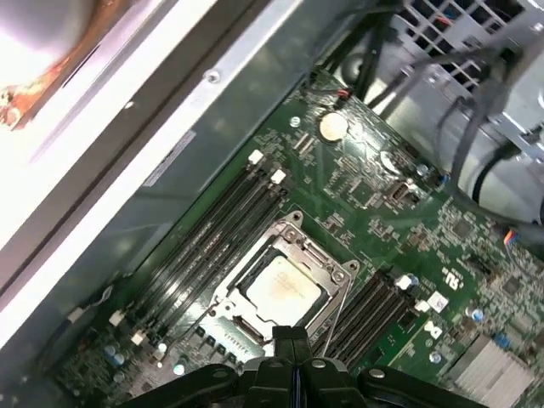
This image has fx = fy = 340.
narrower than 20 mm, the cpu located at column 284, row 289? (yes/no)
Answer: no
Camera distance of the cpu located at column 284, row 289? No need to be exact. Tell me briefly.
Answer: Depth: 240 mm.
